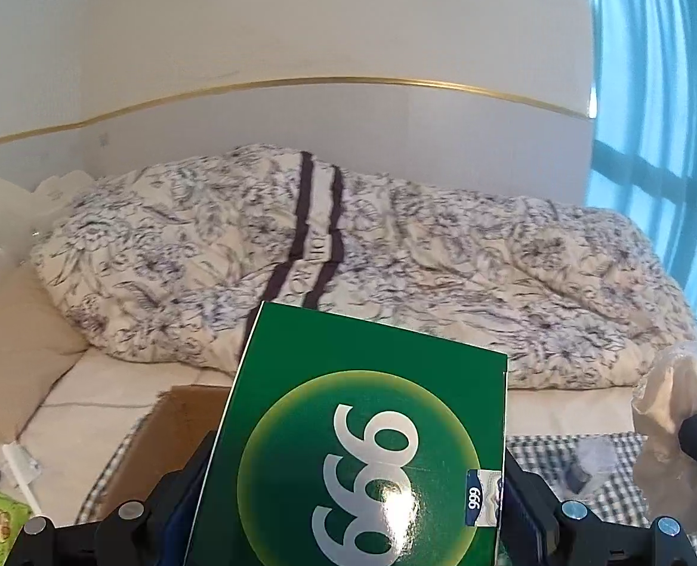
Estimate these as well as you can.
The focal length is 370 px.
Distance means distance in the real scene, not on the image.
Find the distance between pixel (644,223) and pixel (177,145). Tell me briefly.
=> That's roughly 1990 millimetres.
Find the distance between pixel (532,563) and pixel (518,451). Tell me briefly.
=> That's roughly 481 millimetres.
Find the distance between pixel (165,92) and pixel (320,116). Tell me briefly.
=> That's roughly 629 millimetres.
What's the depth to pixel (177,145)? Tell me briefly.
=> Estimated at 1247 millimetres.
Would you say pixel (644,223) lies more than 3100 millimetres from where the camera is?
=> nope
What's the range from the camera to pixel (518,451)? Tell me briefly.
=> Pixel (518,451) sits about 451 millimetres away.
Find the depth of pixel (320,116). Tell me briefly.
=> Its depth is about 1193 millimetres.
